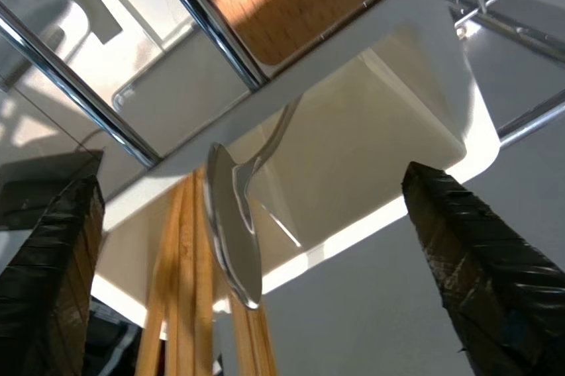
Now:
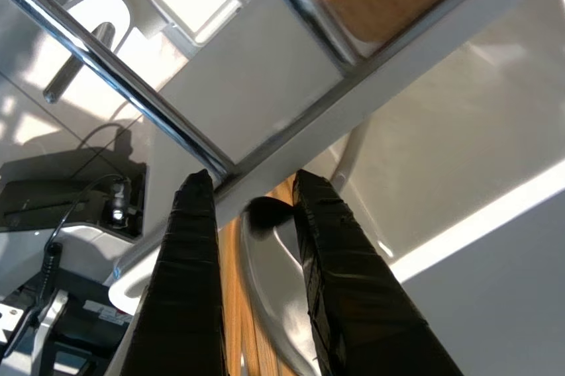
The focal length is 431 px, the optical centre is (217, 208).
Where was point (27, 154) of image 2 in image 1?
[25, 156]
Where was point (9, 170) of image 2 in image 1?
[7, 171]
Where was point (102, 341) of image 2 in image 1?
[98, 340]
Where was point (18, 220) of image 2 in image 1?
[18, 219]
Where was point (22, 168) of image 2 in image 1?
[20, 169]
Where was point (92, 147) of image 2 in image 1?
[89, 150]
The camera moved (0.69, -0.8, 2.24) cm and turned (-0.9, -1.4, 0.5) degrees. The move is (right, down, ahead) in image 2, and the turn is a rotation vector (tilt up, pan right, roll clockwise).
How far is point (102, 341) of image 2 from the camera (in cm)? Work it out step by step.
Match in image 1: (98, 340)
Lens distortion: small
Without the rotation = (98, 340) rotated by (0.9, 1.4, -0.5) degrees = (111, 333)
Parallax in x = 111 − 102 = 9 px, too small to triangulate
Depth ≈ 77.0 cm
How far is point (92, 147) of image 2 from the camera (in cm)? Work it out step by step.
Match in image 1: (89, 150)
Lens distortion: small
Without the rotation = (89, 150) rotated by (0.9, 1.4, -0.5) degrees = (100, 145)
Parallax in x = 100 − 92 = 8 px, too small to triangulate
Depth ≈ 78.2 cm
